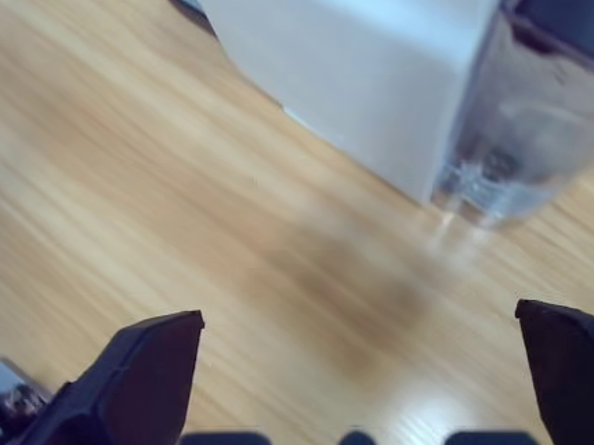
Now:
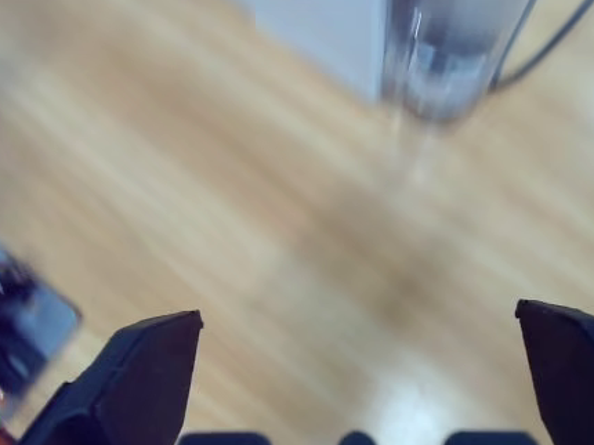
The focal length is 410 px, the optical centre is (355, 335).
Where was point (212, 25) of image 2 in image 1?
[235, 110]
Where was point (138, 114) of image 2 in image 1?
[157, 214]
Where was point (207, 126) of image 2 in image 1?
[234, 227]
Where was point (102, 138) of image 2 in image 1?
[118, 243]
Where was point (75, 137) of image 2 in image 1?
[88, 242]
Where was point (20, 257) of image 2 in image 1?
[33, 378]
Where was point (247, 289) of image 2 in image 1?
[283, 412]
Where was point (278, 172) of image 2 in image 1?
[314, 278]
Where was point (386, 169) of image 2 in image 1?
[437, 272]
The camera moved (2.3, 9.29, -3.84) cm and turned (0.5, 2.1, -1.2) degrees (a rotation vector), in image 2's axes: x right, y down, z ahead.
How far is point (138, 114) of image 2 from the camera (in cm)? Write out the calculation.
Match in image 1: (157, 214)
Lens distortion: small
Corrected for the turn = (157, 214) rotated by (-0.5, -2.1, 1.2) degrees = (141, 211)
Parallax in y = 211 − 114 = 97 px
Pixels from centre = 211 − 335 = -124 px
Depth = (focal length × move down − pixels from centre × move ahead) ÷ parallax = (410 × 9.29 − (-124) × (-3.84)) ÷ 97 = (3808.9 − 476.16) ÷ 97 = 3332.74 ÷ 97 = 34.4 cm
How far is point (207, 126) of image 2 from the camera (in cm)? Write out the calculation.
Match in image 1: (234, 227)
Lens distortion: small
Corrected for the turn = (234, 227) rotated by (-0.5, -2.1, 1.2) degrees = (220, 227)
Parallax in y = 227 − 126 = 101 px
Pixels from centre = 227 − 335 = -108 px
Depth = (focal length × move down − pixels from centre × move ahead) ÷ parallax = (410 × 9.29 − (-108) × (-3.84)) ÷ 101 = (3808.9 − 414.72) ÷ 101 = 3394.18 ÷ 101 = 33.6 cm
